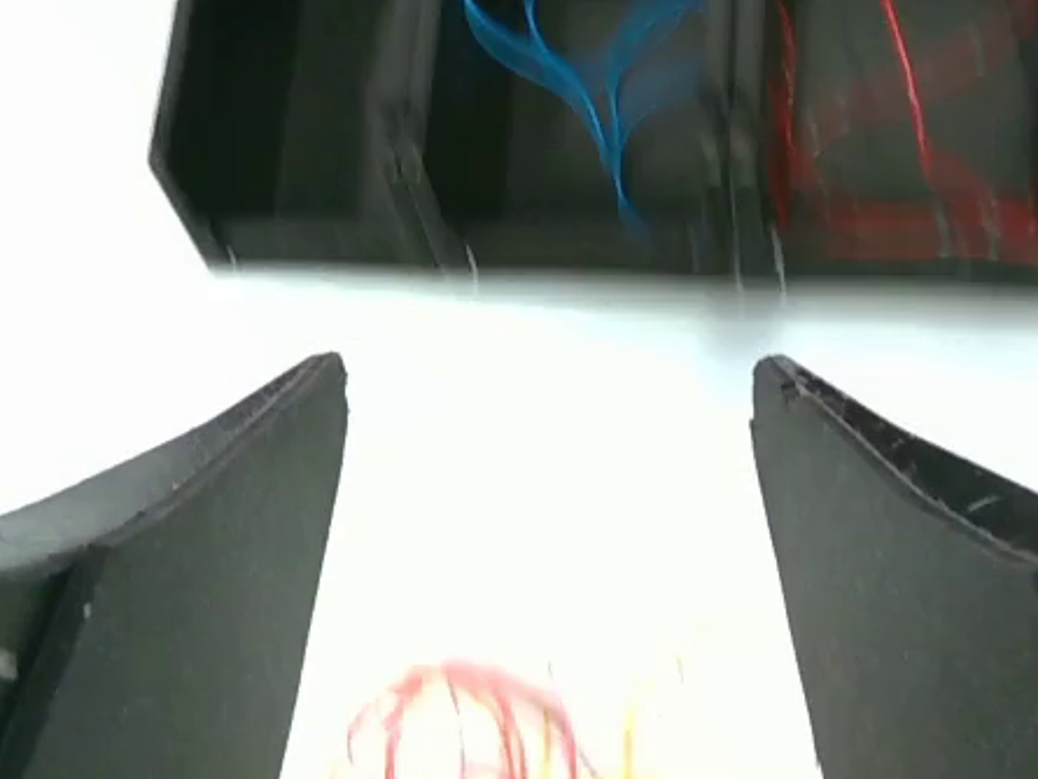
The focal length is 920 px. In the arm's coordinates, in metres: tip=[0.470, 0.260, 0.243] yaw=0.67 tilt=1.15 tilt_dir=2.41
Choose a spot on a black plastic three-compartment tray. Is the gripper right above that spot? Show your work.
Black plastic three-compartment tray: at (913, 36)
Going straight down, the gripper lands at: (763, 436)
Gap right in the image ≈ 0.069 m
Gap up in the image ≈ 0.151 m
Image right, in the arm's axes = (cos(yaw), sin(yaw)) = (cos(0.67), sin(0.67)) = (0.784, 0.621)
Image up, in the arm's axes = (-sin(yaw), cos(yaw)) = (-0.621, 0.784)
Move = gap right · image right + gap up · image up = 0.069 · (0.784, 0.621) + 0.151 · (-0.621, 0.784) = (-0.040, 0.161) m
New position = tip + move = (0.470, 0.260) + (-0.040, 0.161) = (0.430, 0.421) m
Length of the move = √((-0.040)² + 0.161²) = 0.166 m
Lined up (within 0.02 m)? 0.166 ≥ 0.02, so no
